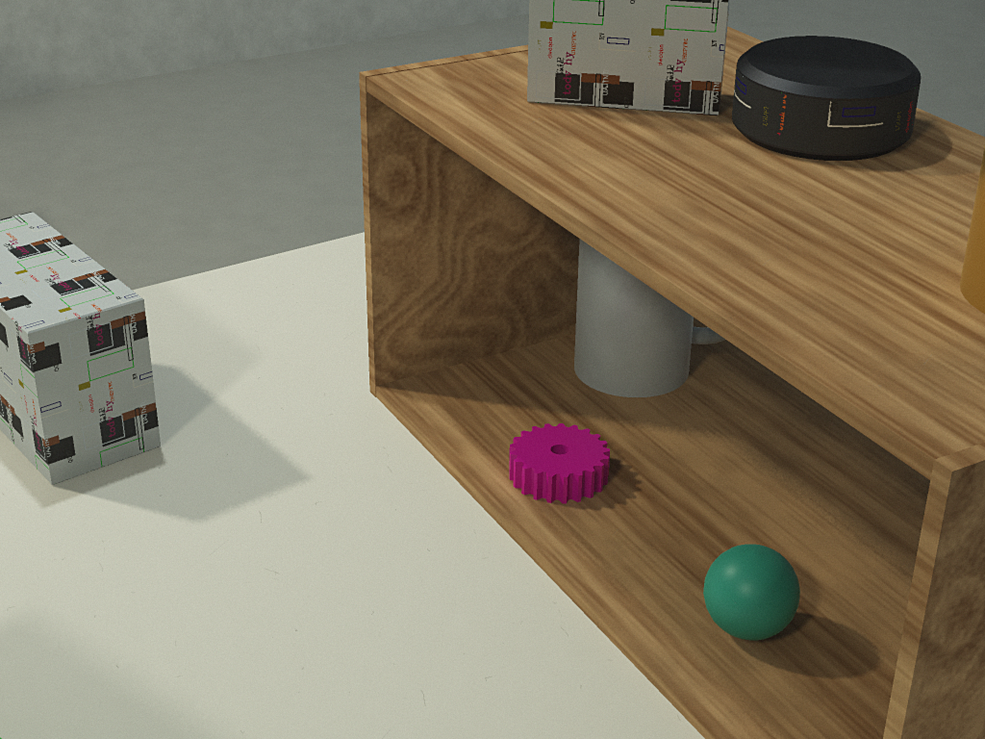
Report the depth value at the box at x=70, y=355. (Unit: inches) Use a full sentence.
Measured from the camera, the box at x=70, y=355 is 30.4 inches away.

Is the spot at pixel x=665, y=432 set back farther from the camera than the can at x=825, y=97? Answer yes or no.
yes

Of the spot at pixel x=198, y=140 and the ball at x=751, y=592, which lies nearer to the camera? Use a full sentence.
Of the spot at pixel x=198, y=140 and the ball at x=751, y=592, nearest the camera position is the ball at x=751, y=592.

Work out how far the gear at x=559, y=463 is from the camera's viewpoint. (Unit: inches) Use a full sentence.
The distance between the lens and the gear at x=559, y=463 is 30.6 inches.

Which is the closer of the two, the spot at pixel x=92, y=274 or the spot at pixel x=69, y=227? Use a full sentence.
Between the spot at pixel x=92, y=274 and the spot at pixel x=69, y=227, the one more in the foreground is the spot at pixel x=92, y=274.

